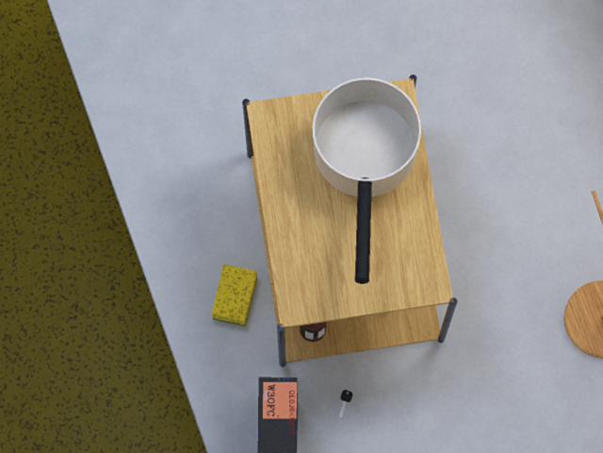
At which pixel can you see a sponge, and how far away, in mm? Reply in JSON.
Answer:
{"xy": [235, 294], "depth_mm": 3181}

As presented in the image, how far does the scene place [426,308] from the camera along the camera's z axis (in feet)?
10.511

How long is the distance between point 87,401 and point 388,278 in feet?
3.853

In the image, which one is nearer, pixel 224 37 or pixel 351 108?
pixel 351 108

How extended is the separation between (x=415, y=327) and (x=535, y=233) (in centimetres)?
27.2

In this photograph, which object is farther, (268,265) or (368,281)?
(268,265)

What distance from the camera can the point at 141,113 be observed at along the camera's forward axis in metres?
3.311

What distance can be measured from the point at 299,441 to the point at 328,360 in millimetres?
148

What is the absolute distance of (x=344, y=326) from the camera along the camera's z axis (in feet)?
10.483

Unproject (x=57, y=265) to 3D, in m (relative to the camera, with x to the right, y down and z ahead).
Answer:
(-0.525, 0.084, 4.002)

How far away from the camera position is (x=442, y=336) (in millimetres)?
3148

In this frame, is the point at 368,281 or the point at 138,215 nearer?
the point at 368,281

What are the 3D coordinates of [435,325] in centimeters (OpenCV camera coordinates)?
(23.0, 16.9, 319.5)

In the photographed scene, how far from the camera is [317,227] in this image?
2.968 m

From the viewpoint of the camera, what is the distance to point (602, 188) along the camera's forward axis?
10.734ft

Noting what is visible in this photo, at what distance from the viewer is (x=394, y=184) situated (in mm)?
2959

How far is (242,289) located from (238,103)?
352 millimetres

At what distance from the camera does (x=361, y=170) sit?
2.990 meters
